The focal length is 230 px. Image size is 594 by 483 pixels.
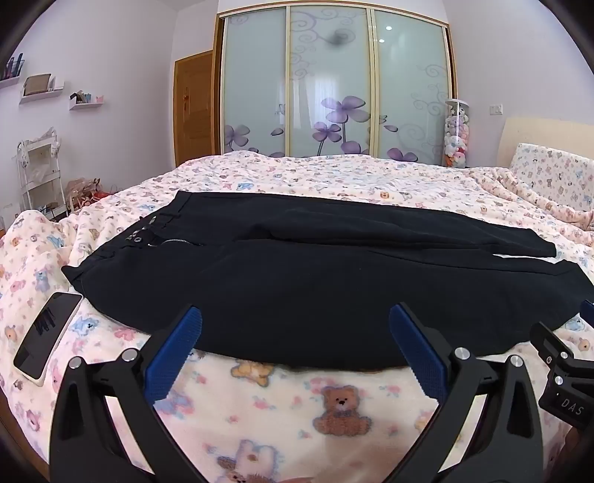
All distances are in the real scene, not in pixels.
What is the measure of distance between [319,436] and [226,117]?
2.544 meters

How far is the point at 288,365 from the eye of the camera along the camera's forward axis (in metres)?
0.142

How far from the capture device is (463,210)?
1.534 ft

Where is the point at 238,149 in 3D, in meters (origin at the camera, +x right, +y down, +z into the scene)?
(-0.621, -0.983, 2.203)

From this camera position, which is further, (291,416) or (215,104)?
(215,104)

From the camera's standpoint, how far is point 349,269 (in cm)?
24.7

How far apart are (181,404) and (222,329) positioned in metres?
0.071

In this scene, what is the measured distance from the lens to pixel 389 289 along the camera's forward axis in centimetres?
21.9

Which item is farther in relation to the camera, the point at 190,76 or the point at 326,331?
the point at 190,76

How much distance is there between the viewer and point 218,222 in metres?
0.366

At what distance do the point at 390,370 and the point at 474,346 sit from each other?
0.095m

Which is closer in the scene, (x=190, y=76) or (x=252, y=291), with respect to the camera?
(x=252, y=291)

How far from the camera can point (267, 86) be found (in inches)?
73.15

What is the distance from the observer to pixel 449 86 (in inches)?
59.38

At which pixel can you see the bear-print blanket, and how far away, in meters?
(282,412), 0.107 meters

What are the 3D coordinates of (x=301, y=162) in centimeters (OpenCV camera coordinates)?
(2.0, -38.6, 105.2)

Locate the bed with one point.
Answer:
(334, 175)

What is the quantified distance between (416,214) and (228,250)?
35.4 centimetres

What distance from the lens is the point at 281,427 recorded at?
3.86 inches
